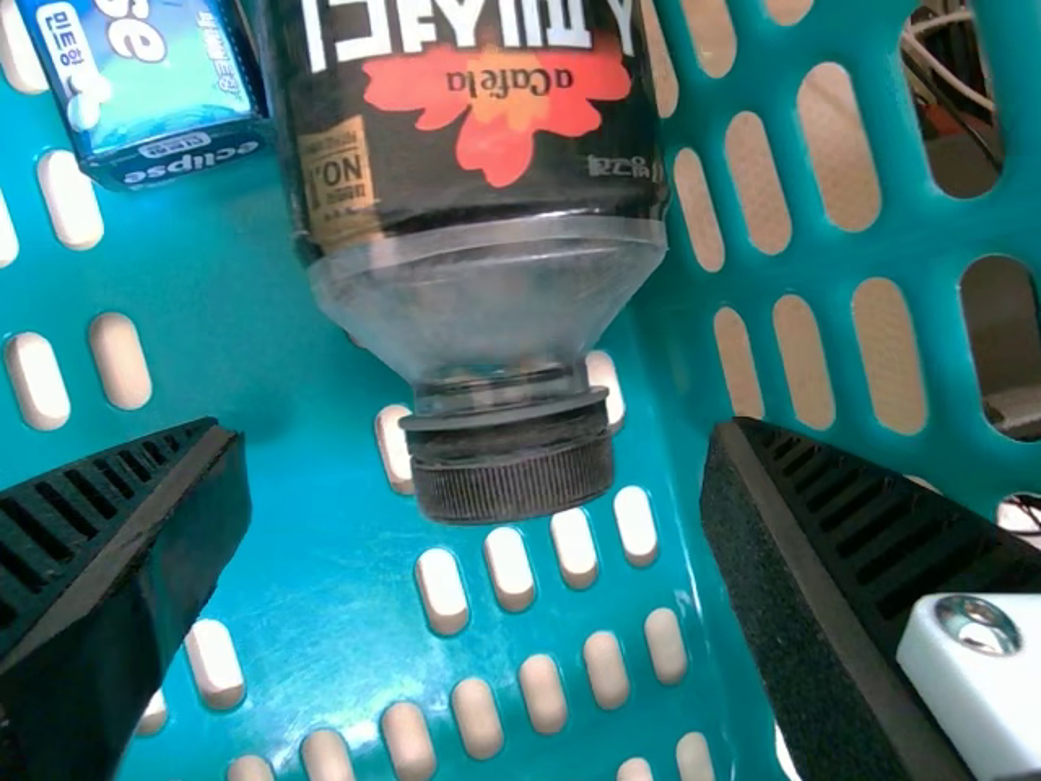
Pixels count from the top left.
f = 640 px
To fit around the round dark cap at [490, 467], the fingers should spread 18 millimeters.
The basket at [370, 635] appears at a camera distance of 157 millimeters.
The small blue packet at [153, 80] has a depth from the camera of 120 millimeters.
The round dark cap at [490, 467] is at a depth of 105 millimeters.
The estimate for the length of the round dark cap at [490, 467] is 35 millimeters.
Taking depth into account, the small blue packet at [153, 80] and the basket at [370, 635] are 130 millimeters apart.
